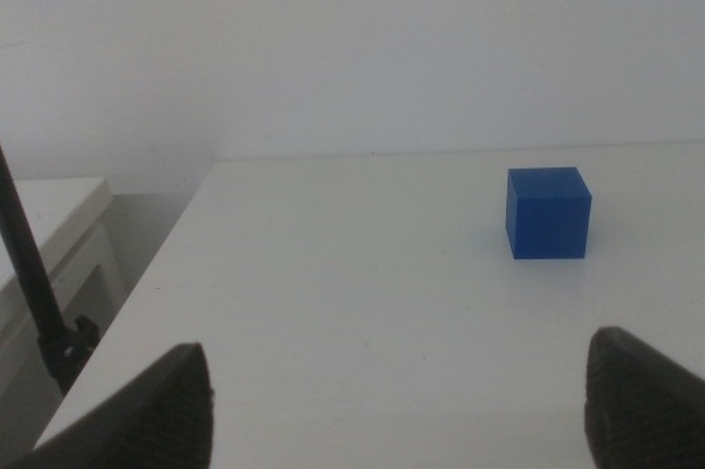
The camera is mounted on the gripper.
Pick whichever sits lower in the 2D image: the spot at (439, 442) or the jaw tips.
The spot at (439, 442).
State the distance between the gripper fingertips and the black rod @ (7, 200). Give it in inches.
15.6 in.
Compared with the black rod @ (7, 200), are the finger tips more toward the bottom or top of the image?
Bottom.
